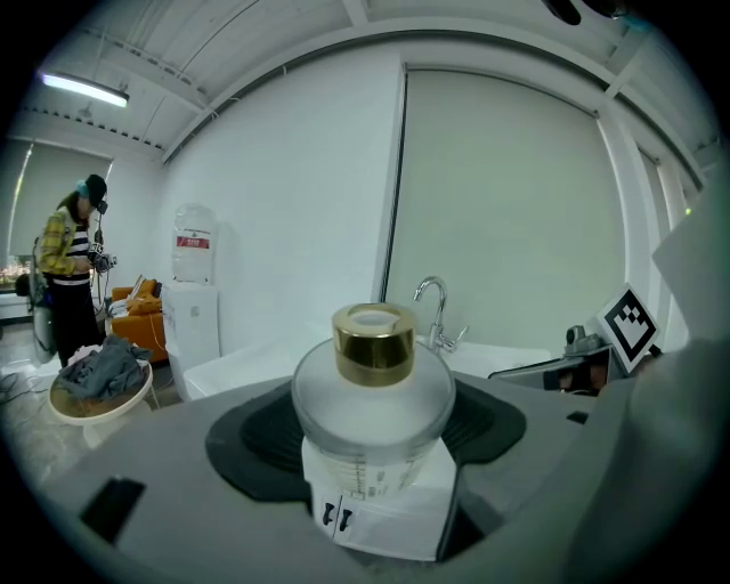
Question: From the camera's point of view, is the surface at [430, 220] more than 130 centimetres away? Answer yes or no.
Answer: no

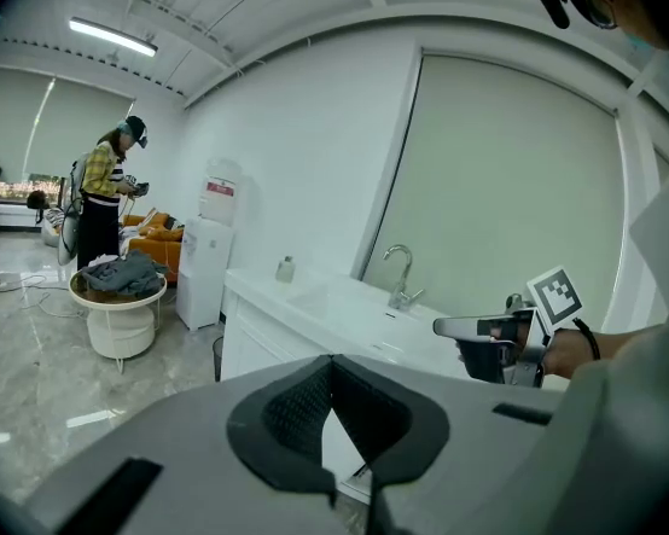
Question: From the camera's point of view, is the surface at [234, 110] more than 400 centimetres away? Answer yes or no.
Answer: no

